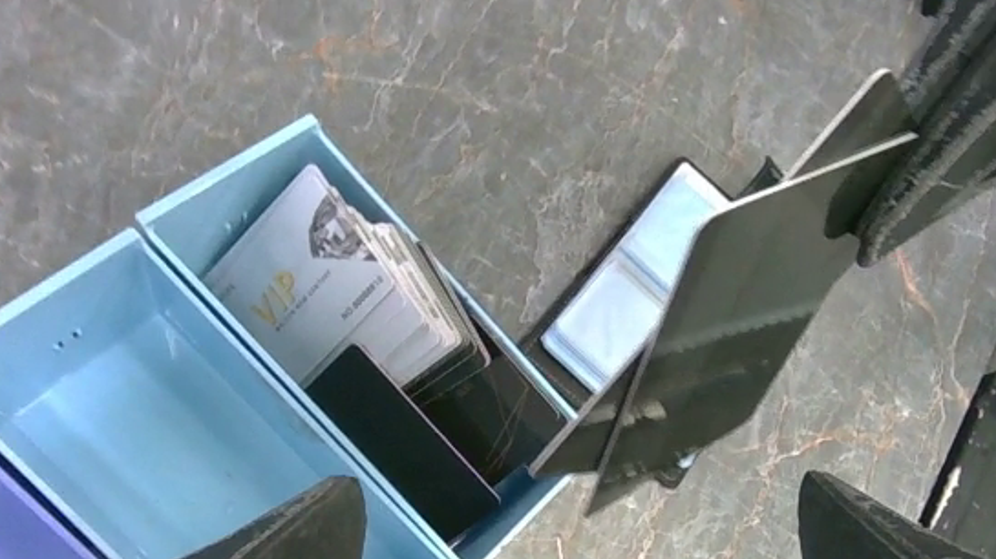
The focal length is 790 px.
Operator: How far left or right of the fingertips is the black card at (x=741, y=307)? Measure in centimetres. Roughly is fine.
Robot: 3 cm right, more or less.
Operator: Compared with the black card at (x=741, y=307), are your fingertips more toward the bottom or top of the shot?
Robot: The fingertips are nearer the bottom of the shot than the black card at (x=741, y=307).
